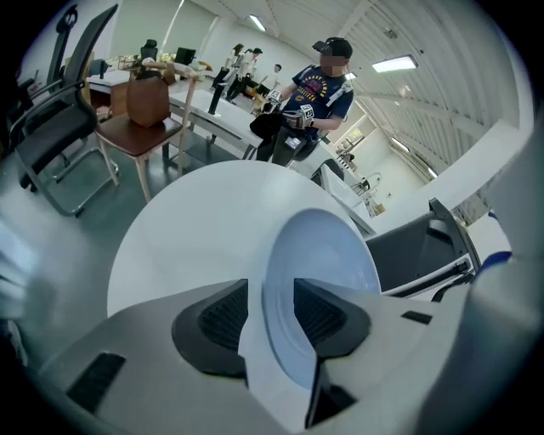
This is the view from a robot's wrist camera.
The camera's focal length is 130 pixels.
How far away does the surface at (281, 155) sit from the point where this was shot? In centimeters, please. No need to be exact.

106

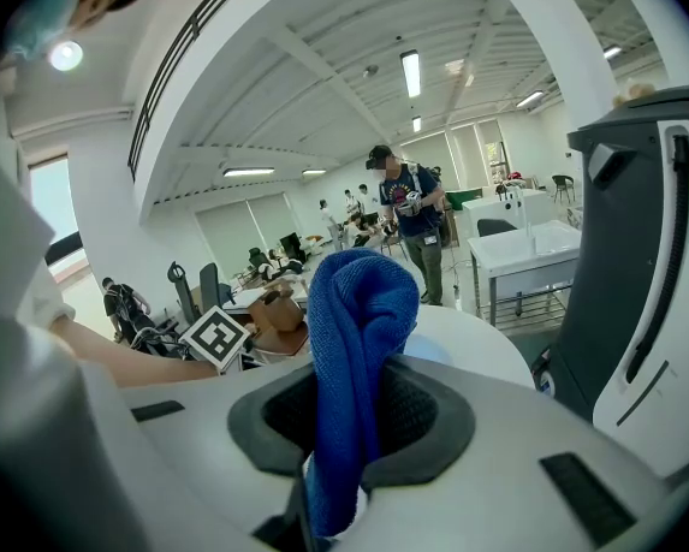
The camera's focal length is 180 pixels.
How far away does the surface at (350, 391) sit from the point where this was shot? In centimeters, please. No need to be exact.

8

